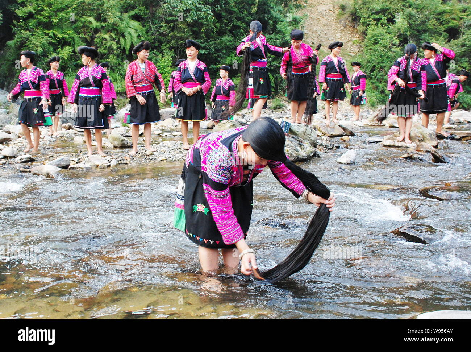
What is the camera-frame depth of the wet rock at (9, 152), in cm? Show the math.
Edges: (0, 151), (17, 152)
Real size parallel to the image plane ≈ 33.3 cm
Size in pixels = √((17 − 0)² + (152 − 151)²) = 17 px
Focal length ≈ 410 px
Distance = focal length × real size ÷ size in pixels = 410 × 33.3 ÷ 17 = 803.1 cm
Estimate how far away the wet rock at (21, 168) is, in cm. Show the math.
Edges: (14, 167), (30, 169)
Real size parallel to the image plane ≈ 26.1 cm
Size in pixels = √((30 − 14)² + (169 − 167)²) = 16 px
Distance = focal length × real size ÷ size in pixels = 410 × 26.1 ÷ 16 = 668.8 cm
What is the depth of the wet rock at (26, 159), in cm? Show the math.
Edges: (15, 160), (33, 157)
Real size parallel to the image plane ≈ 34.1 cm
Size in pixels = √((33 − 15)² + (160 − 157)²) = 18 px
Distance = focal length × real size ÷ size in pixels = 410 × 34.1 ÷ 18 = 776.7 cm
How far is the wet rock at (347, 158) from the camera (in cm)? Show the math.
Edges: (336, 160), (355, 160)
Real size parallel to the image plane ≈ 32.6 cm
Size in pixels = 355 − 336 = 19 px
Distance = focal length × real size ÷ size in pixels = 410 × 32.6 ÷ 19 = 703.5 cm
